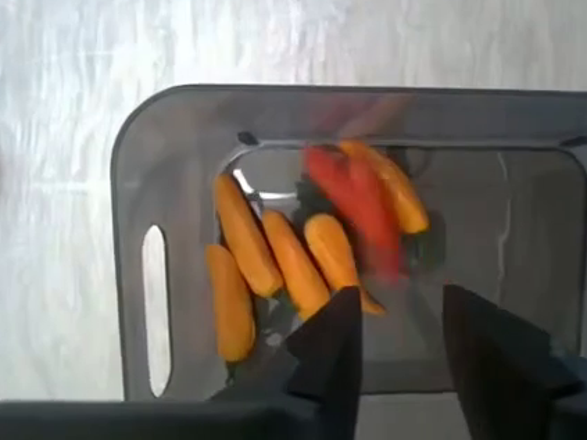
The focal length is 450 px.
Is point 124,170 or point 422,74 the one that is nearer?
point 124,170

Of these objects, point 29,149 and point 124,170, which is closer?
point 124,170

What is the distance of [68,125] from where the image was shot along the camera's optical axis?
21.9 centimetres

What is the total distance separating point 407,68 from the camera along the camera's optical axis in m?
0.209

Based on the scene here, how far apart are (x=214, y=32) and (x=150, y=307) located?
13.1cm

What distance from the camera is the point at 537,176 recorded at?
206 millimetres

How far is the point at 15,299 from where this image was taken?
0.742 feet

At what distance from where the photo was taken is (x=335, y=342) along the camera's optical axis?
0.074 meters

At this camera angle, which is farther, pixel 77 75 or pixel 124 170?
pixel 77 75

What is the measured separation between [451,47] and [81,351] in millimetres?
228

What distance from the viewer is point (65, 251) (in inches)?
8.80

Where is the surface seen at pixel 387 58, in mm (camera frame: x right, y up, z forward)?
(45, 76, 209)

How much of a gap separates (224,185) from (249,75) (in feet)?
0.172

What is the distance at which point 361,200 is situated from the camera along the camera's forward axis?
19.5 centimetres

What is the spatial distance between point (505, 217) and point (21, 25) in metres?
0.237

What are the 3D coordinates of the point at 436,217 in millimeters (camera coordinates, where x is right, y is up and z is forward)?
(69, 1, 210)

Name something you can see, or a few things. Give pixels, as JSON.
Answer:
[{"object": "dark grey basket", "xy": [394, 111]}]

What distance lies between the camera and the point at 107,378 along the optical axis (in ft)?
0.749
